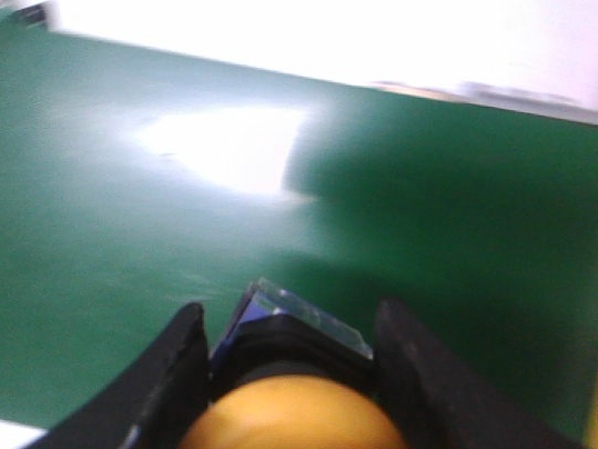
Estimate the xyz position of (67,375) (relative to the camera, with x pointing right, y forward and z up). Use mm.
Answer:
(-88, 211, -57)

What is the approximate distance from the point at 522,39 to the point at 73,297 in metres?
0.227

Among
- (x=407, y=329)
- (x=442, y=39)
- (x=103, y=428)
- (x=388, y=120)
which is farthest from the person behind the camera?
(x=442, y=39)

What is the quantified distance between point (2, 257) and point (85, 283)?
1.33 inches

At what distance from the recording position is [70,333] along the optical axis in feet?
0.686

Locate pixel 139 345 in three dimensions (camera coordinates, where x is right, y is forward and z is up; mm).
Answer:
(-60, 208, -45)

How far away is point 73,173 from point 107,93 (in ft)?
0.106

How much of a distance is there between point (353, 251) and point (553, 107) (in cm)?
8.5

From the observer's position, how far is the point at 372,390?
0.375ft

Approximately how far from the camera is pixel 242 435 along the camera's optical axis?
3.20 inches

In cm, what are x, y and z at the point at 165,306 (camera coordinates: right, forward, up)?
(-5.0, 20.6, -3.0)

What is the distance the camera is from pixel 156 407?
77 mm

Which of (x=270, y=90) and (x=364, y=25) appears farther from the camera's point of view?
(x=364, y=25)

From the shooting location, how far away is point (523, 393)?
200mm

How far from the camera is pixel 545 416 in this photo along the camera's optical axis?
0.200m

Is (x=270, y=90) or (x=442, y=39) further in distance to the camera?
(x=442, y=39)

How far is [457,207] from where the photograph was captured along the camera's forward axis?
0.640ft

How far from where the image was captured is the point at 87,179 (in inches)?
8.00

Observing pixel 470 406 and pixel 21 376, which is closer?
pixel 470 406

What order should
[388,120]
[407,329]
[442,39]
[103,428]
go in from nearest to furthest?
[103,428] → [407,329] → [388,120] → [442,39]

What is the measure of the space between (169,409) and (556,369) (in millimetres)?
162

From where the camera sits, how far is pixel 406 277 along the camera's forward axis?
19.9cm

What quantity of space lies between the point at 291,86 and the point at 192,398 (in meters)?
0.128
